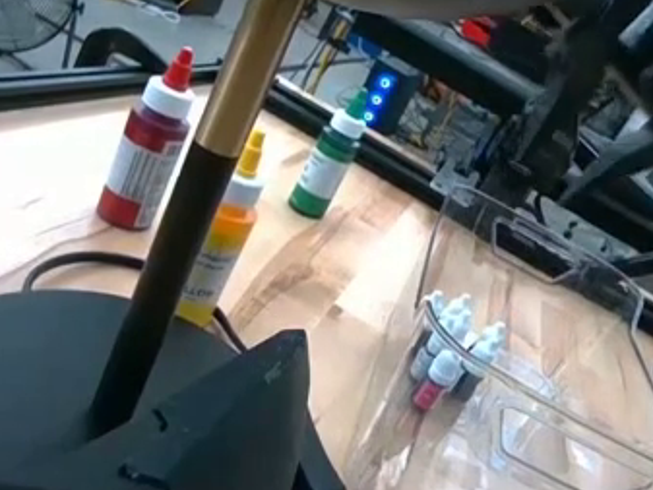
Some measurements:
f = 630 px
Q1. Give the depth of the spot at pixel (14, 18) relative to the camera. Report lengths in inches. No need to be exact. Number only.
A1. 77

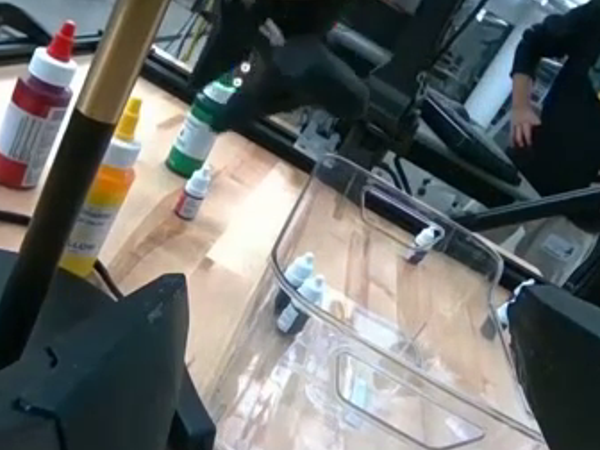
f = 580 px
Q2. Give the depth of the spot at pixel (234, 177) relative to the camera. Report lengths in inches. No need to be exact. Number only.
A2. 25

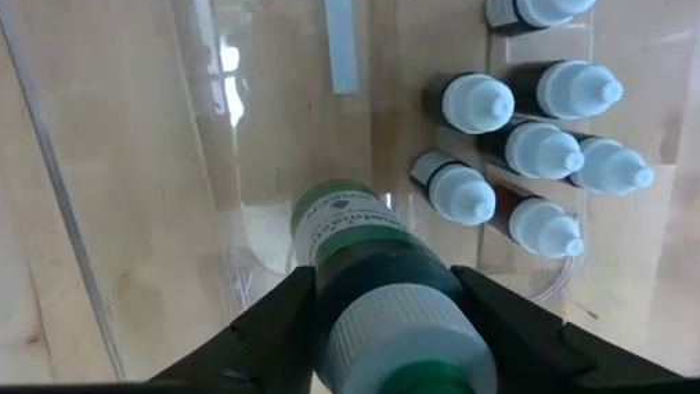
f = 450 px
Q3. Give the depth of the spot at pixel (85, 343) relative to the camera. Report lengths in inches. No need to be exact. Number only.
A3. 7

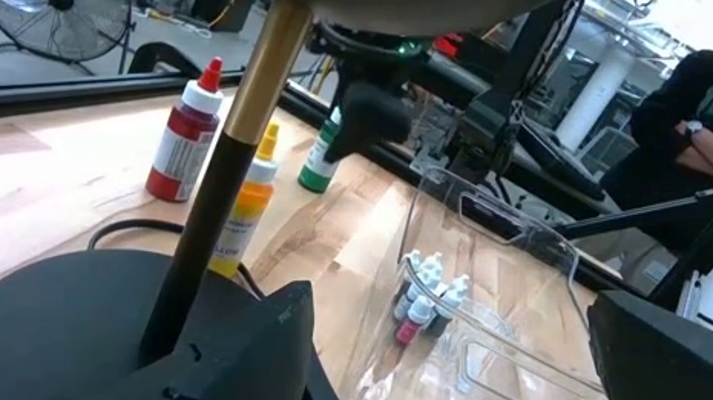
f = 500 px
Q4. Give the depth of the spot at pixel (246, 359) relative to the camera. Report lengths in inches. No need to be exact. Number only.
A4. 3

